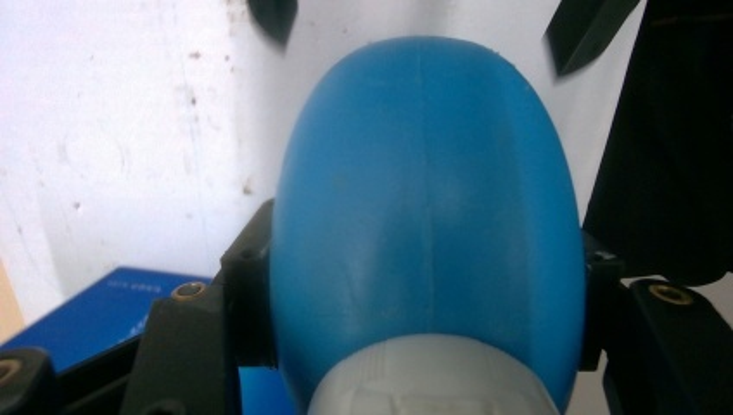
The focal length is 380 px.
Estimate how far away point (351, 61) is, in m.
0.085
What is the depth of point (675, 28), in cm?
30.6
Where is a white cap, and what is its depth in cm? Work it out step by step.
Pixel: (424, 374)
Edge pixels: (327, 374), (533, 374)
Apparent size = 533 - 327 = 206 px
Physical size ≈ 3.3 cm
Depth = focal length · physical size / apparent size = 380 · 3.3 / 206 = 6.1 cm
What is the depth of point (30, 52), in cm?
27.4
